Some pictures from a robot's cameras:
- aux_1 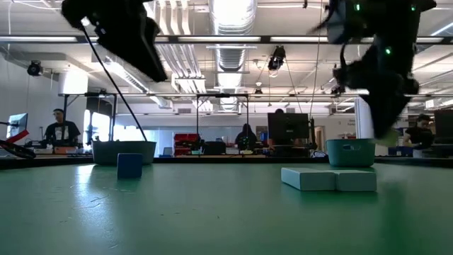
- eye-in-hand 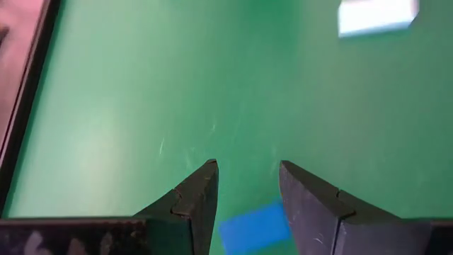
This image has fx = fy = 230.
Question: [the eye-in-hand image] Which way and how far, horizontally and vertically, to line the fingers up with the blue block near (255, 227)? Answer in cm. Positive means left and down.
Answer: [-1.3, 8.8]

